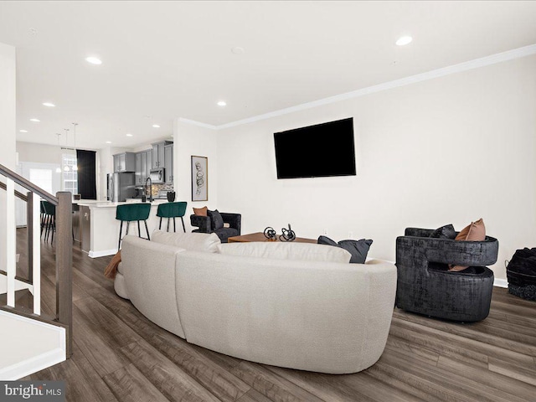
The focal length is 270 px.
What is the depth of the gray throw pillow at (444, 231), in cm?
269.5
